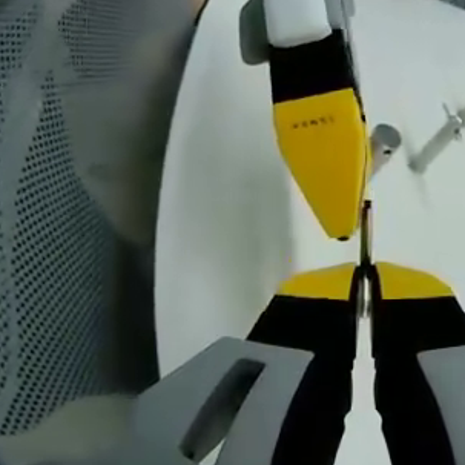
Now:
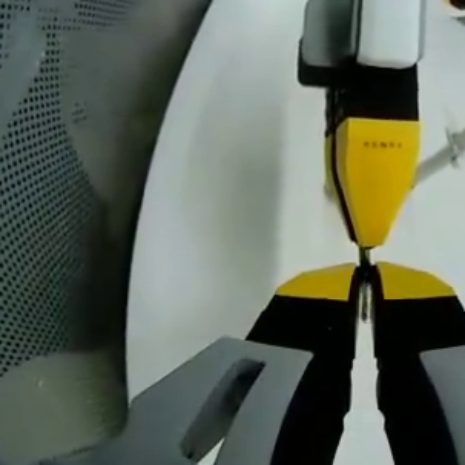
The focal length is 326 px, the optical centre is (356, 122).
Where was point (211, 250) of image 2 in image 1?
[226, 264]
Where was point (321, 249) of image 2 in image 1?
[337, 246]
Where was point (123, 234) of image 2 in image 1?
[141, 261]
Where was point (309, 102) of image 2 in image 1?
hidden
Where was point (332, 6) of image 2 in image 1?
moved
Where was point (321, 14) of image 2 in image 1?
moved
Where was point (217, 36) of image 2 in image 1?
[203, 62]
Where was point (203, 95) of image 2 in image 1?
[198, 119]
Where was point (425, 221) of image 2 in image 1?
[443, 202]
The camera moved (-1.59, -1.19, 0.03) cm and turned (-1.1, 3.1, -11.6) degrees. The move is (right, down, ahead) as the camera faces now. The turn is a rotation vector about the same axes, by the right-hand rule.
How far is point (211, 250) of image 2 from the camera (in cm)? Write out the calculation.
Same point in image 1: (226, 264)
Lens distortion: too large to triangulate
Depth ≈ 16.2 cm
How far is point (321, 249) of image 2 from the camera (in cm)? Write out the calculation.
Same point in image 1: (337, 246)
Lens distortion: too large to triangulate
Depth ≈ 20.4 cm
